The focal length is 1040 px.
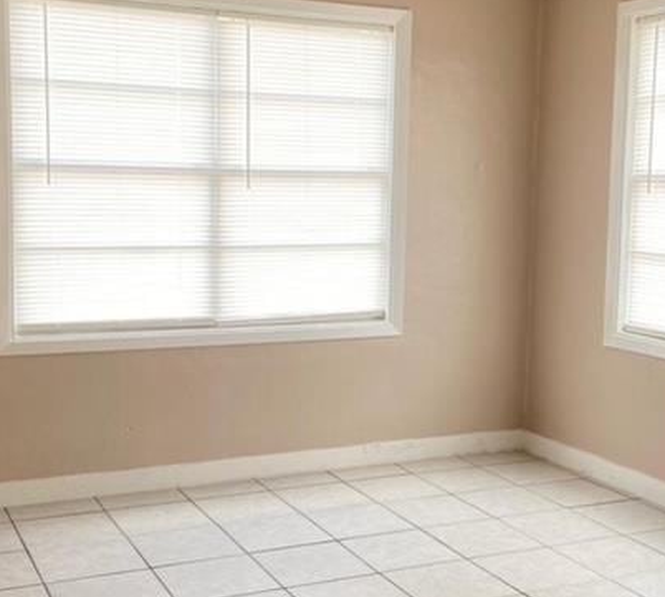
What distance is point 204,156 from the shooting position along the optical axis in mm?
4415

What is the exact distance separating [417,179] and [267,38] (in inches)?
36.8

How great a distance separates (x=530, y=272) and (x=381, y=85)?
119 centimetres

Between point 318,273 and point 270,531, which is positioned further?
point 318,273

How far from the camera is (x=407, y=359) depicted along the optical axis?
487 cm

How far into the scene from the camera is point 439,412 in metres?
4.97

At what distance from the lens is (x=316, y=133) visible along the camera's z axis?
461 cm

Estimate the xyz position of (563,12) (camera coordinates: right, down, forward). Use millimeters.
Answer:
(1069, -1326, 4799)

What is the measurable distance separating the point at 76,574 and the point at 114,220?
1476 mm

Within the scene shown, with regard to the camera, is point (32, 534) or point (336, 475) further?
point (336, 475)

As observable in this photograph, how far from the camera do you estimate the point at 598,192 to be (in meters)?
4.60

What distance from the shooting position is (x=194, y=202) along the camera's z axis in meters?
4.42

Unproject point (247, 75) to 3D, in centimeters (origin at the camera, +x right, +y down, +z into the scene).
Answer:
(-36, -95, 445)

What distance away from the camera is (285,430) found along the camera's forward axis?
4.64m

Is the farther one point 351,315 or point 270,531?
point 351,315

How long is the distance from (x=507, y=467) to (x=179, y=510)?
1.58 m

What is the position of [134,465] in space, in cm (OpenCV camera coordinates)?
(-82, 70, 437)

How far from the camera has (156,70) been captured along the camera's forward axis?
430cm

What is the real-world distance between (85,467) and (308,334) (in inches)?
43.4

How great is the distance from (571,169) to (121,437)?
2.34 meters

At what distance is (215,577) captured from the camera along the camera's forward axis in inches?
136
